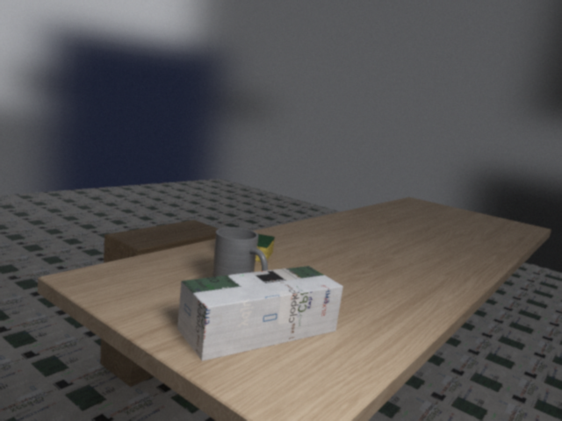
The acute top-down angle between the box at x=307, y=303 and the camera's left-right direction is 33 degrees.
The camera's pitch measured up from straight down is 77 degrees.
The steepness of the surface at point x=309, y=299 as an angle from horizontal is 90 degrees.
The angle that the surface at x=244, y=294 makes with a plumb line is 90 degrees.
